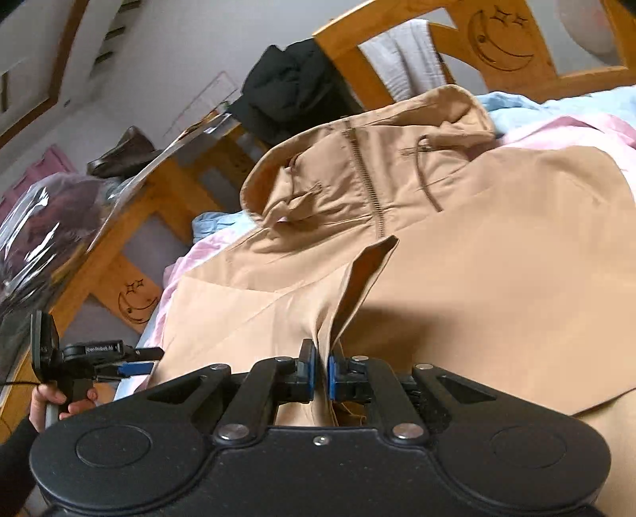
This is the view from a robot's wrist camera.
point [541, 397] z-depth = 10.5 cm
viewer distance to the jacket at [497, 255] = 18.7 cm
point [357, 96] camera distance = 39.4 cm
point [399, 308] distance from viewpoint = 21.1 cm
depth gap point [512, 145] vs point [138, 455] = 20.5 cm
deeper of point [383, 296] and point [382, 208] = point [382, 208]
